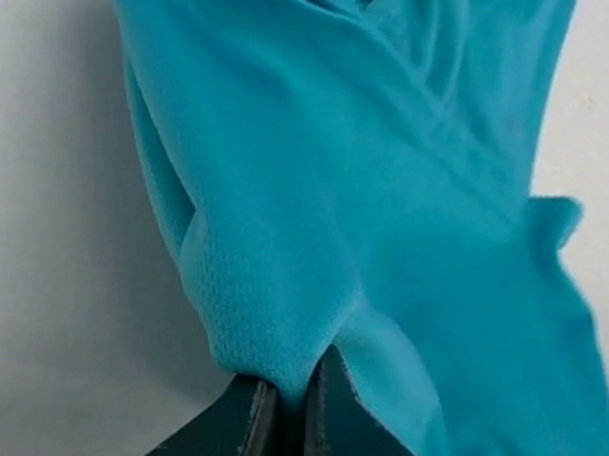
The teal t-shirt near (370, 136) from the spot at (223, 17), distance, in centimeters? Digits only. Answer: 7.6
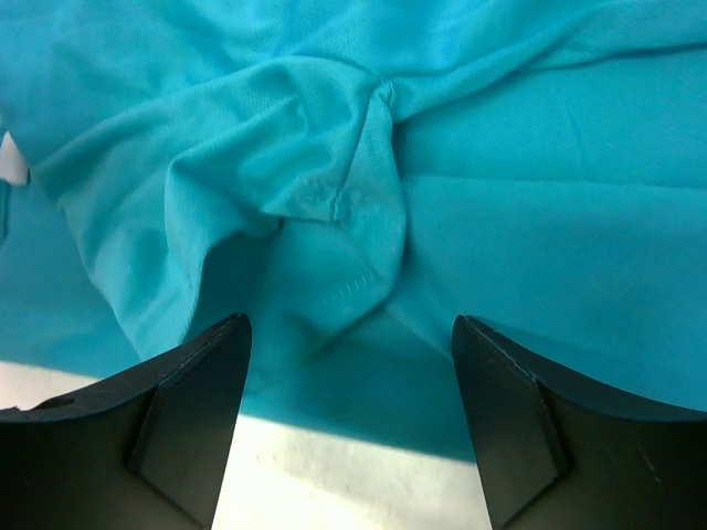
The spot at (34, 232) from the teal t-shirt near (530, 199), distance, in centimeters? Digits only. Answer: 23.6
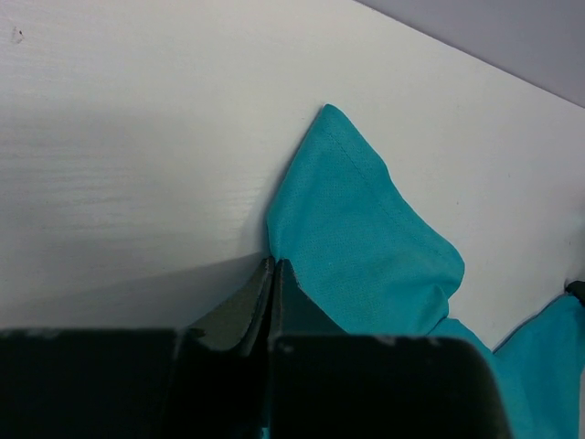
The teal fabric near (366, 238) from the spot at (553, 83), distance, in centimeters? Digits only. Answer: 32.2
